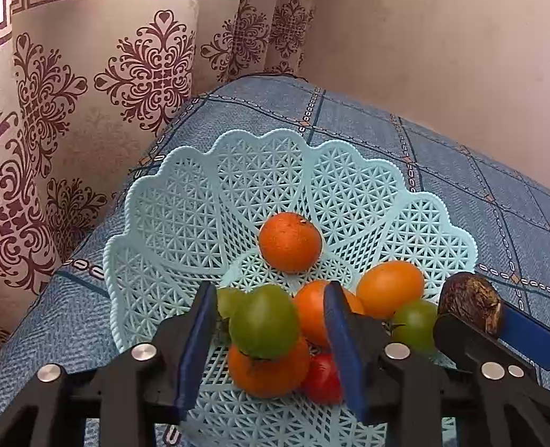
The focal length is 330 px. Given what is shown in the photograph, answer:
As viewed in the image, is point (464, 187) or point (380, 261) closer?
point (380, 261)

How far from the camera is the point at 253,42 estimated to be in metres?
0.522

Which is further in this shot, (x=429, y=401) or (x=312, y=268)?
(x=312, y=268)

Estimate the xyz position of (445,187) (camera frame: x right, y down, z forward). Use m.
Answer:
(0.196, -0.039, 0.337)

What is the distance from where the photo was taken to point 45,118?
9.82 inches

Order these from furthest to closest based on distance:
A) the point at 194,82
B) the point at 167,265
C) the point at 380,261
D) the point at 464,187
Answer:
the point at 194,82 → the point at 464,187 → the point at 380,261 → the point at 167,265

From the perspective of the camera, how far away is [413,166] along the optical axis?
34.5 cm

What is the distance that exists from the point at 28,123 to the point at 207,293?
10.10 inches

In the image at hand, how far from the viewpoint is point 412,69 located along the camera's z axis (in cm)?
98.5

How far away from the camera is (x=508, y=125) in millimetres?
978

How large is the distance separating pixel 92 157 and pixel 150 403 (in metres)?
0.346

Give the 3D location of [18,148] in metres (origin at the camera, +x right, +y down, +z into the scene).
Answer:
(-0.137, -0.039, 0.132)

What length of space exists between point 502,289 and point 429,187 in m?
0.134

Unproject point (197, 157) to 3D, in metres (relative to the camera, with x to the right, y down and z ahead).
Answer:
(-0.048, -0.041, 0.195)

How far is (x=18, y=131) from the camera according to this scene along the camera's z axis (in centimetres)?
12.9

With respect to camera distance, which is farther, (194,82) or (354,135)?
(194,82)

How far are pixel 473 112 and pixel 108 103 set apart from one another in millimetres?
1189

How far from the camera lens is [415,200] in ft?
0.738

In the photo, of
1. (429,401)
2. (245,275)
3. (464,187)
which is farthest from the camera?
(464,187)

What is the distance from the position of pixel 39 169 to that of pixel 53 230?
76mm

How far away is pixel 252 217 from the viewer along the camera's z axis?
0.226m

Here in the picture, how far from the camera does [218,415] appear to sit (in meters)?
0.117

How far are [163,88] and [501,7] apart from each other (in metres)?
1.145
